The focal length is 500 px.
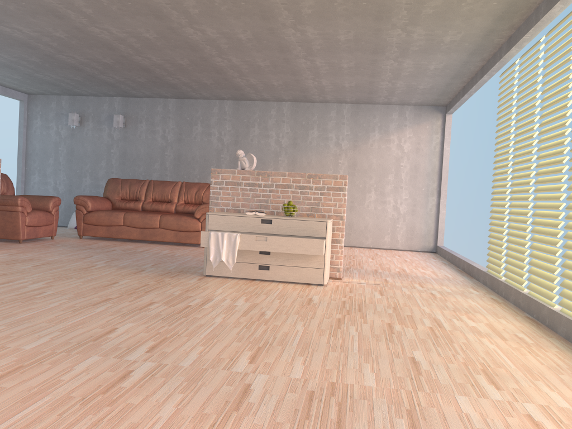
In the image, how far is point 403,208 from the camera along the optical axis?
844 cm

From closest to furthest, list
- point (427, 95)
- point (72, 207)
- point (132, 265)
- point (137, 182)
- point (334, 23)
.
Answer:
1. point (334, 23)
2. point (132, 265)
3. point (427, 95)
4. point (137, 182)
5. point (72, 207)

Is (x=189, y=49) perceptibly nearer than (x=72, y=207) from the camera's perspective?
Yes

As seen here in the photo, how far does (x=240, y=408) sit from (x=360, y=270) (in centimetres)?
408

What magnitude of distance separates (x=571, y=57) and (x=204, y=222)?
5.04 m

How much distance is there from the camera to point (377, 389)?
6.95 feet

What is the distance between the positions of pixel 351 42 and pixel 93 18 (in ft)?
8.61

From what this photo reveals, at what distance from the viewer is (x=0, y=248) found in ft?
19.3

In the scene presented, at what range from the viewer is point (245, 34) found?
17.0 ft

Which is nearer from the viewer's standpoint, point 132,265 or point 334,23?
point 334,23

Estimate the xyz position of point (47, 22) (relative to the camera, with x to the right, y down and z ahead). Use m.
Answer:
(-2.47, -1.99, 5.12)

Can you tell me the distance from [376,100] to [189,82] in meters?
3.02

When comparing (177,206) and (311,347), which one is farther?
(177,206)

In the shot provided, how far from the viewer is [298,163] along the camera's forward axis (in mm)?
8686

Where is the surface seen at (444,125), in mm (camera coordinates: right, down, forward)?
(2659, -1487, 8319)

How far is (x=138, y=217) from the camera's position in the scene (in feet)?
23.9

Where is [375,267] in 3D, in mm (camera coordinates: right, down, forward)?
(1100, 652, 6114)

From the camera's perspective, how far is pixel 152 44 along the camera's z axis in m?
5.70

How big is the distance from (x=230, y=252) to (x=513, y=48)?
10.8 feet

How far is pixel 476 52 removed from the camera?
534 centimetres

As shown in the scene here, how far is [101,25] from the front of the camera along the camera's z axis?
16.8ft

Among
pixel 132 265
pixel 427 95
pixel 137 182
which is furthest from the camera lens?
pixel 137 182

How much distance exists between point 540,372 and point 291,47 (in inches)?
166
